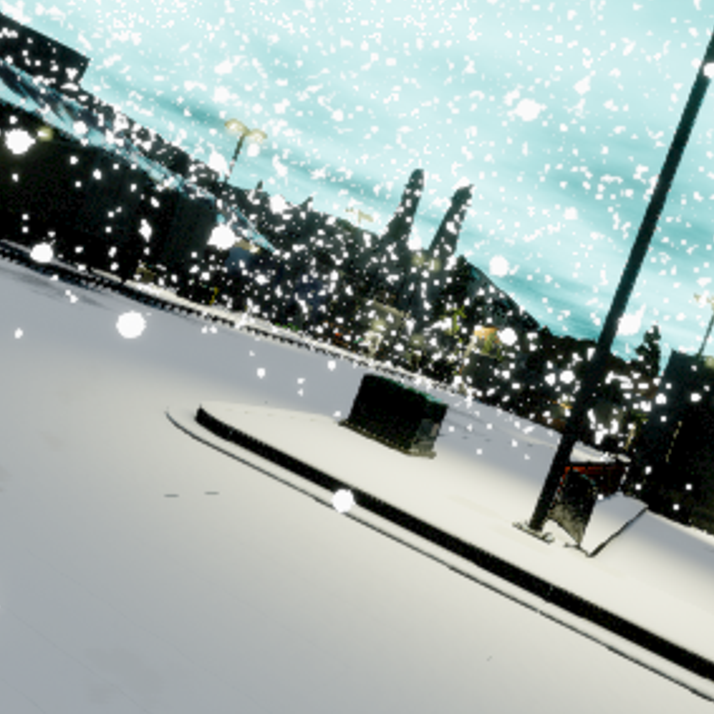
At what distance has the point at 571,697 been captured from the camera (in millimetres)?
6312

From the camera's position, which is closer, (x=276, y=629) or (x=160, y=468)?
(x=276, y=629)

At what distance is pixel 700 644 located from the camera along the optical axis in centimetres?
843

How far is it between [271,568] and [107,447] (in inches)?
100

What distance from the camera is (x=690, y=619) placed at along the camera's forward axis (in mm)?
9768

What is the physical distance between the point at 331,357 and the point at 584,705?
4390 cm

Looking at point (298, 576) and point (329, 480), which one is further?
point (329, 480)

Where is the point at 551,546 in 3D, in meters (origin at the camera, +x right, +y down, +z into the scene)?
(2.55, 2.46, 11.02)

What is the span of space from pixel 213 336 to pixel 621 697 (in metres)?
23.0

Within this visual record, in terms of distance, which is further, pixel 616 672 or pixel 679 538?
pixel 679 538

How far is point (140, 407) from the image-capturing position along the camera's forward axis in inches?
423

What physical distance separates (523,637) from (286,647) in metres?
3.03

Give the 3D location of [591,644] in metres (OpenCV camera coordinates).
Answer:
(2.23, 2.71, 8.05)

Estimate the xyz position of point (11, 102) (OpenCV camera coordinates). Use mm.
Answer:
(-14854, -10976, 33414)

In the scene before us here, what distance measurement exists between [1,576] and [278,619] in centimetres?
183

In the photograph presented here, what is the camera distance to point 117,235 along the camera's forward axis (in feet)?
91.3

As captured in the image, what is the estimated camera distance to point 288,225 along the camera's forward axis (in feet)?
228

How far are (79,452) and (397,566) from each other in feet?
10.5

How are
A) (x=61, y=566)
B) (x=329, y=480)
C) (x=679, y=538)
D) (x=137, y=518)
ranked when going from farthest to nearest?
(x=679, y=538) → (x=329, y=480) → (x=137, y=518) → (x=61, y=566)

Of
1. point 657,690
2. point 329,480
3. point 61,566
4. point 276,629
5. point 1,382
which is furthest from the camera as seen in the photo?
point 329,480

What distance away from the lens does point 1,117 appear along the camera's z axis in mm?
39896

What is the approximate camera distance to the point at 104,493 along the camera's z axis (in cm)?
665

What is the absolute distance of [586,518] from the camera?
1136 centimetres
